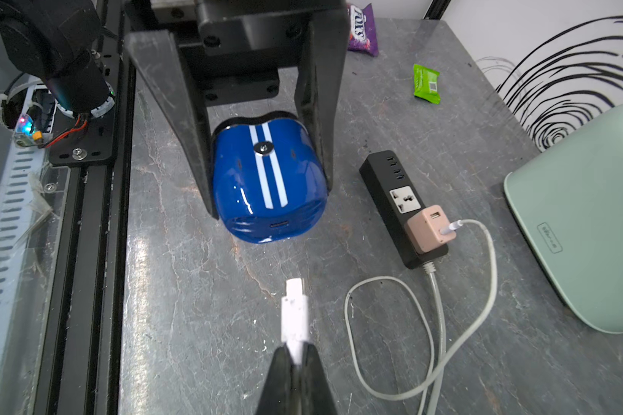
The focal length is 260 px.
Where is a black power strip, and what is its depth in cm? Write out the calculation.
Pixel: (391, 189)
Edge pixels: (382, 218), (419, 197)
Apparent span = sqrt((419 - 382)**2 + (218 - 197)**2) = 43 px
Physical span ~ 5.7 cm
Distance from the camera = focal length * physical span / apparent span = 260 * 5.7 / 43 = 34.5 cm
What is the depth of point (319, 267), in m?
0.32
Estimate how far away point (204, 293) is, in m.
0.29
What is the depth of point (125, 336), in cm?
25.9
